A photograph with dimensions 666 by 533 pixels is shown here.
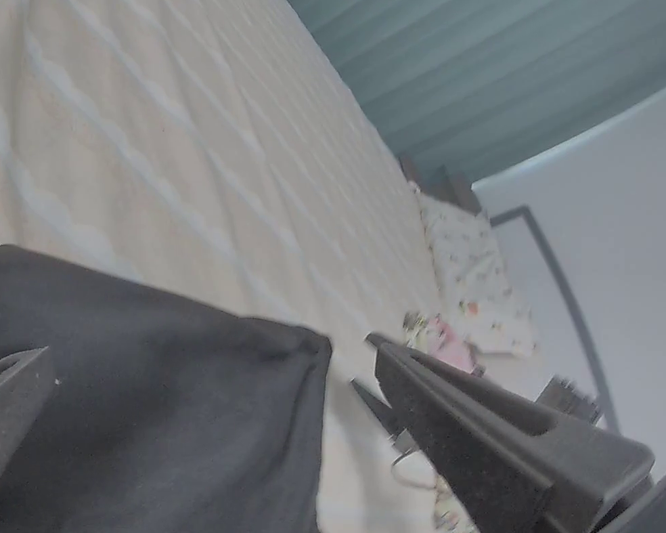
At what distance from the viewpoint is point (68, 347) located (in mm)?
124

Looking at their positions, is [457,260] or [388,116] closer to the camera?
[457,260]

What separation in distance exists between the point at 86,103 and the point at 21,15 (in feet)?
0.250

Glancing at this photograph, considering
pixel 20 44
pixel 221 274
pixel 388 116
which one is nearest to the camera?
pixel 20 44

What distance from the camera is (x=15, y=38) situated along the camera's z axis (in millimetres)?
117

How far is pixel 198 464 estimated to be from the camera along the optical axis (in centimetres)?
17.3

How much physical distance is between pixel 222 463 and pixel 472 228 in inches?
59.71

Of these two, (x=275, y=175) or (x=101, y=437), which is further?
(x=275, y=175)

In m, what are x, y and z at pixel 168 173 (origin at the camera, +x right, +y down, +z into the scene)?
(-0.117, -0.065, 0.228)

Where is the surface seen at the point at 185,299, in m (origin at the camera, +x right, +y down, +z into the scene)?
(-0.088, 0.023, 0.205)

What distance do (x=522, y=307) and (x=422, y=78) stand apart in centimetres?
101.6

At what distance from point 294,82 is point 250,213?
408 mm

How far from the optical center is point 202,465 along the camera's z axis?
0.175 m

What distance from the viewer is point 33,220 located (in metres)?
0.126

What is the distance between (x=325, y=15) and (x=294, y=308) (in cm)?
136.1

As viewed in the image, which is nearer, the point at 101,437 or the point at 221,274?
the point at 101,437

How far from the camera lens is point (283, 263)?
1.142 ft

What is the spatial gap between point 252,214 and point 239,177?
0.123 feet

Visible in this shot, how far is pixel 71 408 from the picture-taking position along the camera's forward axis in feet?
0.382

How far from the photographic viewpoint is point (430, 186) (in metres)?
1.950

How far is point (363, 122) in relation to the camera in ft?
3.688

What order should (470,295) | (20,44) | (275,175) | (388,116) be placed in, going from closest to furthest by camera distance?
(20,44) < (275,175) < (470,295) < (388,116)

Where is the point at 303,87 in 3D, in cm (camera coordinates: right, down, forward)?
(-4.3, -34.8, 64.0)
